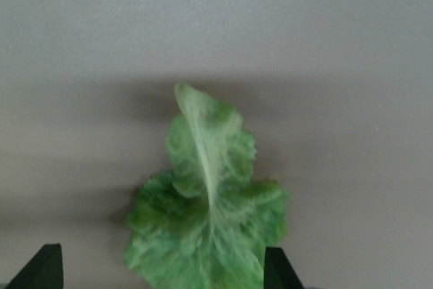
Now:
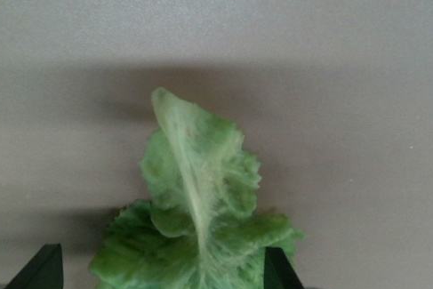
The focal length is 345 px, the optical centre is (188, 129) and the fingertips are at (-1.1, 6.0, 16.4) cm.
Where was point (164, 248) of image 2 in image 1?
[182, 207]
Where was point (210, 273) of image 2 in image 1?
[218, 226]
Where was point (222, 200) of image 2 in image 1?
[226, 167]
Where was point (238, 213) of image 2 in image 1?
[239, 178]
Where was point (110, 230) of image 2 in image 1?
[140, 194]
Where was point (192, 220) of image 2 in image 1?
[204, 183]
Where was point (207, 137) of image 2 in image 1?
[215, 117]
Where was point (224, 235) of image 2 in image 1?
[228, 195]
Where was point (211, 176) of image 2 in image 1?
[218, 148]
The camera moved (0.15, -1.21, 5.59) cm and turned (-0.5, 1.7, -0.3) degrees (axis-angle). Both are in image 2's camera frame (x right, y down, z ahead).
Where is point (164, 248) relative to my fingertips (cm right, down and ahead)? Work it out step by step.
In image 1: (182, 207)
Lens distortion: small
Corrected for the turn = (182, 207) rotated by (0.5, -1.7, 0.3) degrees = (171, 204)
Disparity in y = 204 − 248 = -44 px
Pixels from centre = 204 − 129 = 75 px
Depth = (focal length × move down − pixels from centre × move ahead) ÷ disparity = (345 × (-1.21) − 75 × 5.59) ÷ (-44) = (-417.45 − 419.25) ÷ (-44) = -836.7 ÷ (-44) = 19.0 cm
Right of the camera = (x − centre x) × depth ÷ focal length = (164 − 188) × 19.0 ÷ 345 = -1.3 cm
Down from the camera = (y − centre y) × depth ÷ focal length = (248 − 129) × 19.0 ÷ 345 = 6.6 cm
Offset = (right, down, depth) − fingertips = (-1.3, 6.6, 19.0) − (-1.1, 6.0, 16.4) = (-0.2, 0.6, 2.6) cm
Between the fingers? no
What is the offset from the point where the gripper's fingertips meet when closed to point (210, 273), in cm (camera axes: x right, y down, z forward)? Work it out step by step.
In image 1: (218, 226)
Lens distortion: small
Corrected for the turn = (218, 226) rotated by (0.5, -1.7, 0.3) degrees = (207, 223)
Disparity in y = 223 − 273 = -50 px
Pixels from centre = 223 − 129 = 94 px
Depth = (focal length × move down − pixels from centre × move ahead) ÷ disparity = (345 × (-1.21) − 94 × 5.59) ÷ (-50) = (-417.45 − 525.46) ÷ (-50) = -942.91 ÷ (-50) = 18.9 cm
Right of the camera = (x − centre x) × depth ÷ focal length = (210 − 188) × 18.9 ÷ 345 = 1.2 cm
Down from the camera = (y − centre y) × depth ÷ focal length = (273 − 129) × 18.9 ÷ 345 = 7.9 cm
Offset = (right, down, depth) − fingertips = (1.2, 7.9, 18.9) − (-1.1, 6.0, 16.4) = (2.3, 1.9, 2.5) cm
Between the fingers? no
